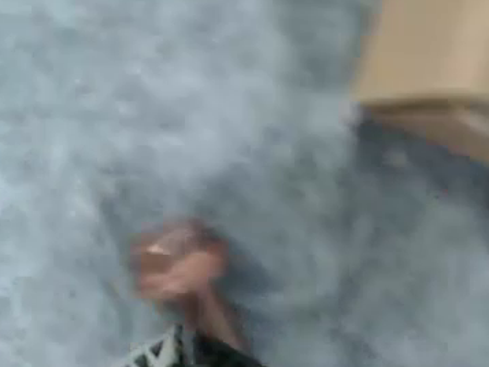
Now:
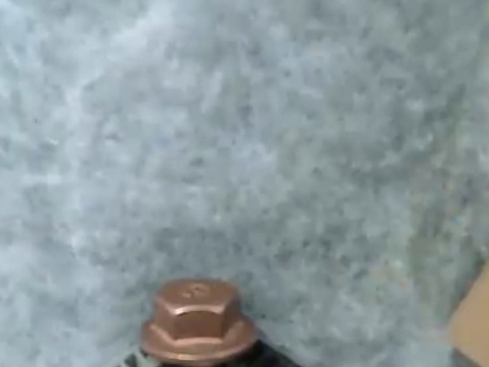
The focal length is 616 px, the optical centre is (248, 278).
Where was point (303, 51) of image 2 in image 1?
out of view
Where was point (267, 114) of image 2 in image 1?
out of view
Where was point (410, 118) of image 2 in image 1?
out of view
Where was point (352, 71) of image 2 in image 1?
out of view
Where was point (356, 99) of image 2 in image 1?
out of view
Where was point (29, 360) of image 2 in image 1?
out of view
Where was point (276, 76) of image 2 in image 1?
out of view
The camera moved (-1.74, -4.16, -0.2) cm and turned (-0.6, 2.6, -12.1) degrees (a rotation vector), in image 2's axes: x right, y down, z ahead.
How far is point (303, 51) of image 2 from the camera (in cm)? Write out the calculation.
Match in image 1: out of view, so can't triangulate
Depth ~ 11.1 cm
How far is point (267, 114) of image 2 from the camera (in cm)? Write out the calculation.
Match in image 1: out of view, so can't triangulate
Depth ~ 11.2 cm
